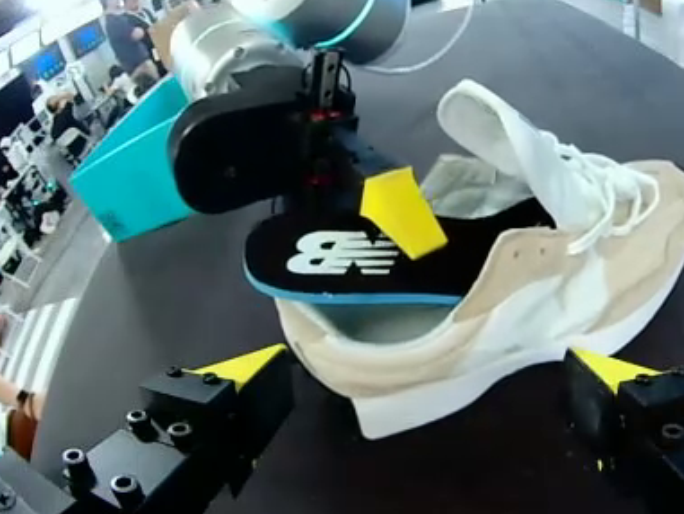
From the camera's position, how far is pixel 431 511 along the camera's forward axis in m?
0.181

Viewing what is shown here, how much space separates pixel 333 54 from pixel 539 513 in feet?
0.889

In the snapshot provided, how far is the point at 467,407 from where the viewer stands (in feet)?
0.707

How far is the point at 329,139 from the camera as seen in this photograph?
20.7cm

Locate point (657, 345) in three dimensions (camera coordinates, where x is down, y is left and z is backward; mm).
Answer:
(66, -194, -176)

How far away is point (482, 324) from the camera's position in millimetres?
162

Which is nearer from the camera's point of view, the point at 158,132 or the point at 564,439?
the point at 564,439

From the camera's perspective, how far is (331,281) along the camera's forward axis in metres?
0.161

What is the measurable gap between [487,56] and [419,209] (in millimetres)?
512

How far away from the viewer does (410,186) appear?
0.171 metres

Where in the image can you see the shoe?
[577, 256]

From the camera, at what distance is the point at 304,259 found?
173mm

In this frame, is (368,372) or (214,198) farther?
(214,198)

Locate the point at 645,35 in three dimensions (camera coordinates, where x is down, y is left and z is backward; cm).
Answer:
(-119.5, -159.8, -130.0)

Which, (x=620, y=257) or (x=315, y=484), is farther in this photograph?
(x=315, y=484)

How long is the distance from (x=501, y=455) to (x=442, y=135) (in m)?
0.349

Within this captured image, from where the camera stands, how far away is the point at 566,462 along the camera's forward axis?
6.50 inches

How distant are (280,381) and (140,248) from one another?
20.02 inches
